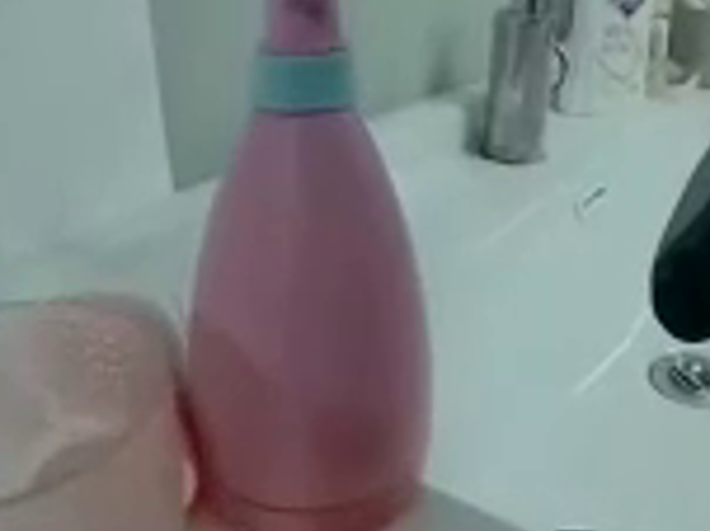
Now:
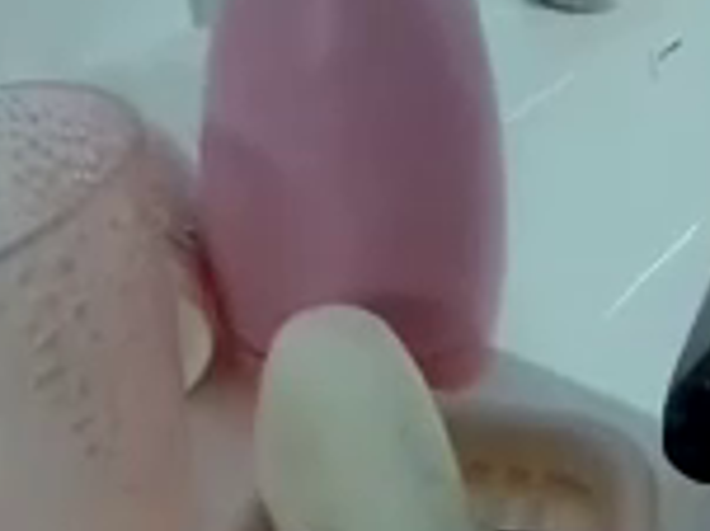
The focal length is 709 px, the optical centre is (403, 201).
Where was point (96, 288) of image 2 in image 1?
[143, 478]
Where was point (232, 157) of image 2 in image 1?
[217, 348]
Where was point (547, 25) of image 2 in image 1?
[484, 177]
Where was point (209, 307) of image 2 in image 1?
[193, 455]
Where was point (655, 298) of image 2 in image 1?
[584, 422]
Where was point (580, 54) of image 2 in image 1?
[512, 206]
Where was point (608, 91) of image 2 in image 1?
[537, 241]
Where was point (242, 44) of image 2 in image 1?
[230, 270]
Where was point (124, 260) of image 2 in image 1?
[160, 456]
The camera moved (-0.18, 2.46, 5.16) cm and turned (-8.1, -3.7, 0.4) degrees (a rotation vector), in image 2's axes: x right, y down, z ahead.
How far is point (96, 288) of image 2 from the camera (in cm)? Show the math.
Match in image 1: (143, 478)
Lens distortion: too large to triangulate
Depth ≈ 9.1 cm
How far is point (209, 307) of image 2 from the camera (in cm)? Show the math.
Match in image 1: (193, 455)
Lens distortion: too large to triangulate
Depth ≈ 17.3 cm
